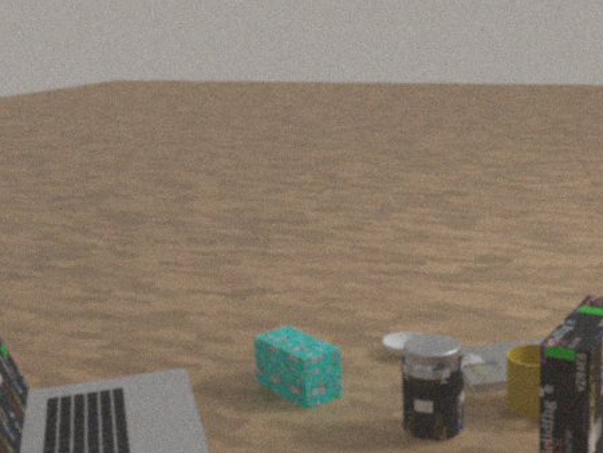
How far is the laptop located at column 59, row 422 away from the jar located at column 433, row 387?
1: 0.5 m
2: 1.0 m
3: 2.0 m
1
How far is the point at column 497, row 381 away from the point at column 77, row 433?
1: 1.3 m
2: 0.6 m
2
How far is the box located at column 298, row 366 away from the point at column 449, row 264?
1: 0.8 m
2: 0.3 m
1
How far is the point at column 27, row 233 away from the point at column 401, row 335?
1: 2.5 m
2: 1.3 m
2
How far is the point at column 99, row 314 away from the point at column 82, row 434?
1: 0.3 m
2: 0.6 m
2
